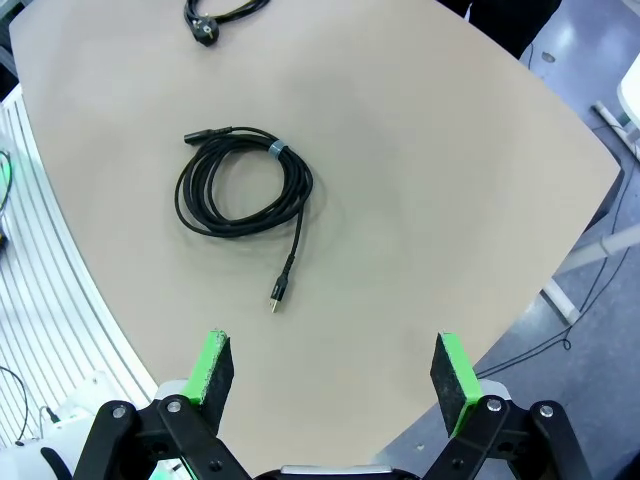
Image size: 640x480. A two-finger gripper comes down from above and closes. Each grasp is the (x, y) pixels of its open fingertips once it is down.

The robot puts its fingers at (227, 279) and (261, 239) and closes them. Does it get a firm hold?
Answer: No

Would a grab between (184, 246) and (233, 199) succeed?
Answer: Yes

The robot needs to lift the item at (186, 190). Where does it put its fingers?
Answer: [[196, 246], [231, 209]]

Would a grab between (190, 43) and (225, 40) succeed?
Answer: Yes

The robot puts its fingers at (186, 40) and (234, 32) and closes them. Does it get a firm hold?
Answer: Yes

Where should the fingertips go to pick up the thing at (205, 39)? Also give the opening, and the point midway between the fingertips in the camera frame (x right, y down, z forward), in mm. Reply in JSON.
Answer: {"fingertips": [[190, 46], [227, 29]], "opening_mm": 56, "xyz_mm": [-154, -289, 427]}

